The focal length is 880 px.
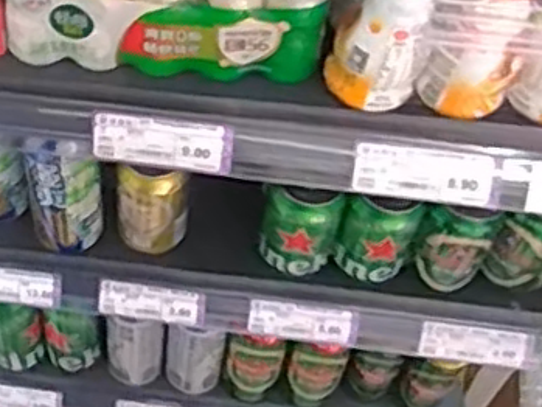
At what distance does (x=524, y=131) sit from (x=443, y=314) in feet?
0.86

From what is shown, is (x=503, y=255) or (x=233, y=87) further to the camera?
(x=503, y=255)

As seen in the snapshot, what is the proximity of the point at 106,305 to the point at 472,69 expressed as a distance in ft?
1.34

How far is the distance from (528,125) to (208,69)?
217 millimetres

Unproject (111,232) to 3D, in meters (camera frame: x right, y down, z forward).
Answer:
(-0.151, 0.027, 0.821)

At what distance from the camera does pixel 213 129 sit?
61.4 cm

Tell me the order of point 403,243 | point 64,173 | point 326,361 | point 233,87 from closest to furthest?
1. point 233,87
2. point 64,173
3. point 403,243
4. point 326,361

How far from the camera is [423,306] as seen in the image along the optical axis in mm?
836

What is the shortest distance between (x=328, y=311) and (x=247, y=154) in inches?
9.97

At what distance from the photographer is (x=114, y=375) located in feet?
3.35

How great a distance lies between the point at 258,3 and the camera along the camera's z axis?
0.58 m

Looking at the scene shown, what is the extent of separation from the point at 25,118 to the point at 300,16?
0.21 metres

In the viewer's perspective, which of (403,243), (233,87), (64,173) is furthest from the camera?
(403,243)

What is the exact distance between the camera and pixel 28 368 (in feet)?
3.29

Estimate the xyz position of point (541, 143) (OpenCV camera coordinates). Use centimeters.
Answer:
(17.6, -4.1, 62.2)

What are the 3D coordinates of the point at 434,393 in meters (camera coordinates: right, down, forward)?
(0.167, 0.200, 0.994)

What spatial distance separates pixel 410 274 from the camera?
82.9 centimetres

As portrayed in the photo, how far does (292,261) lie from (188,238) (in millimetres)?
99

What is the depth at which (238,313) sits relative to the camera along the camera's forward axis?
32.57 inches

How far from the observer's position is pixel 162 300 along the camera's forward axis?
82.0cm

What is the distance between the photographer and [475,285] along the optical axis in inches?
33.01

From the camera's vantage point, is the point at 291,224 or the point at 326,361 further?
the point at 326,361

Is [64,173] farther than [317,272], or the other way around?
[317,272]
